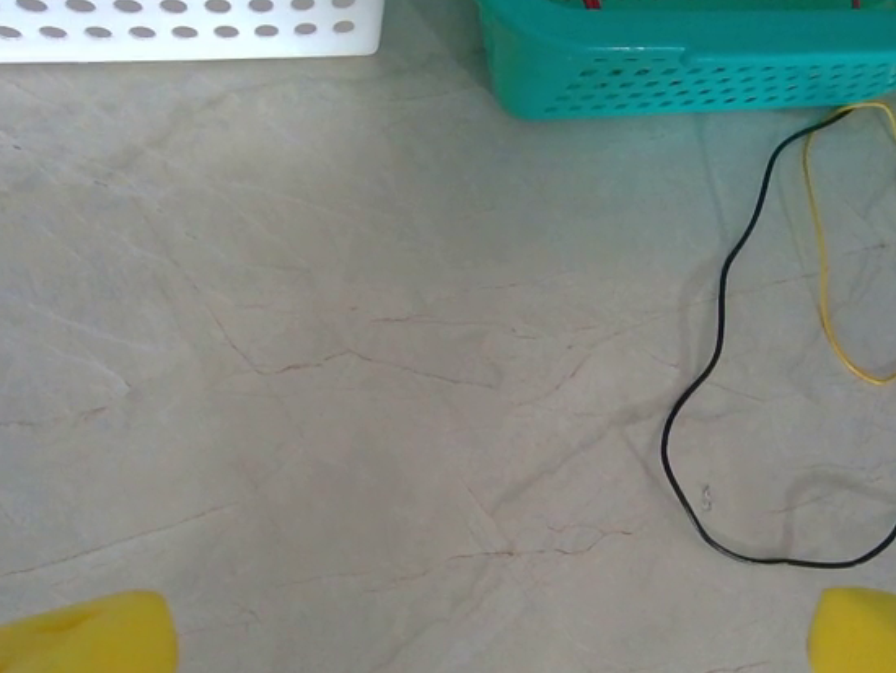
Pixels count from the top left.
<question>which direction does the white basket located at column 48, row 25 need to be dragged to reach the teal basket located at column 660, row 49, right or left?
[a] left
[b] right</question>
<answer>b</answer>
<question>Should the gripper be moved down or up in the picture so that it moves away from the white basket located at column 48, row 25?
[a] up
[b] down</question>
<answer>b</answer>
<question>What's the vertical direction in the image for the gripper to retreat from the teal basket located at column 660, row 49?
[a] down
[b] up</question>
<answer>a</answer>
